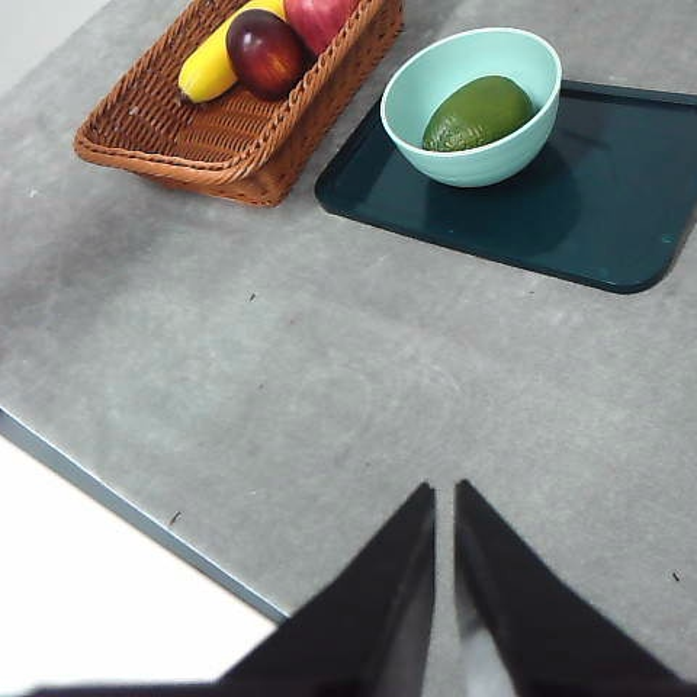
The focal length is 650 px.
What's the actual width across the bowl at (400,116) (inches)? 4.5 inches
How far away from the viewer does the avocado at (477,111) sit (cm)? 42.3 centimetres
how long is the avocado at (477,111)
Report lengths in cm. 7.2 centimetres
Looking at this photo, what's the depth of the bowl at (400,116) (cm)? 44.5 centimetres
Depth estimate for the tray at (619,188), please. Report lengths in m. 0.423 metres
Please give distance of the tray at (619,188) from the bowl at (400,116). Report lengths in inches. 6.1 inches
